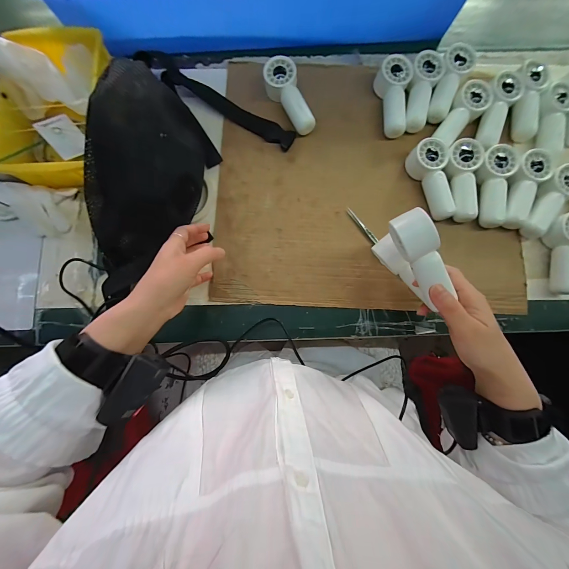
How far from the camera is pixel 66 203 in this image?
0.380 meters

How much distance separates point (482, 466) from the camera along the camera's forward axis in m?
0.284

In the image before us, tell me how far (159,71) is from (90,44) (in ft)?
0.276

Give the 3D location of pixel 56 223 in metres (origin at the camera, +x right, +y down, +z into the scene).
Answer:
(-0.324, -0.087, 0.372)

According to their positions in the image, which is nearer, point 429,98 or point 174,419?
point 174,419

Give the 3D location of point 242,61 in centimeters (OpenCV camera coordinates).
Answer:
(-6.6, -35.1, 41.3)

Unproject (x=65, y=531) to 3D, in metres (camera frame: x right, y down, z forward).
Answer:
(-0.148, 0.166, 0.176)

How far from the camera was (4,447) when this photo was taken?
203 millimetres

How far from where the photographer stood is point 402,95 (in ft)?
1.242

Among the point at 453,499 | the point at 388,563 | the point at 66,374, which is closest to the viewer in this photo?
the point at 388,563

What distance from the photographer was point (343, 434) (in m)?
0.224

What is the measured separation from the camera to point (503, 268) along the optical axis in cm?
36.8

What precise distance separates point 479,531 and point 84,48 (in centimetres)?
64.3

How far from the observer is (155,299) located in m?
0.256

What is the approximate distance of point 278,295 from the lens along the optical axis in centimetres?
36.2

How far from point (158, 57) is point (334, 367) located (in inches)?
21.13

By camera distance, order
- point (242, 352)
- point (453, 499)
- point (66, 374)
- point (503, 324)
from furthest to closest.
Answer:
point (242, 352) → point (503, 324) → point (66, 374) → point (453, 499)

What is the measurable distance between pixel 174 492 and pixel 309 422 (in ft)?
0.366

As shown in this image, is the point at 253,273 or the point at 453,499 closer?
the point at 453,499

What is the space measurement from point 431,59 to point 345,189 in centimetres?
22.2

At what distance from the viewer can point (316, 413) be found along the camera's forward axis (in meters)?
0.240

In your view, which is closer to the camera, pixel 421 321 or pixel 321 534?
pixel 321 534

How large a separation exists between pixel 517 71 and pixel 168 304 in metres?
0.578
